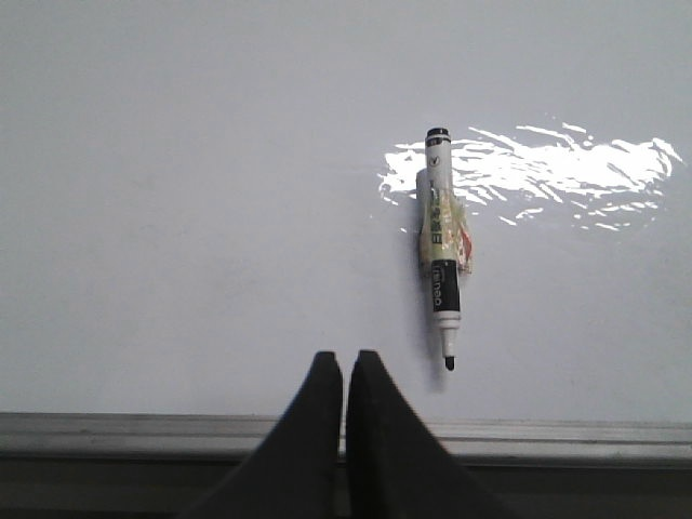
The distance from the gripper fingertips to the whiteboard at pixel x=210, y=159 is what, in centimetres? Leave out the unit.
24.6
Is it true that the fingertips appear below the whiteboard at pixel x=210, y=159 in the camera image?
yes
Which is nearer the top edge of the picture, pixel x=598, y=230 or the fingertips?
pixel x=598, y=230
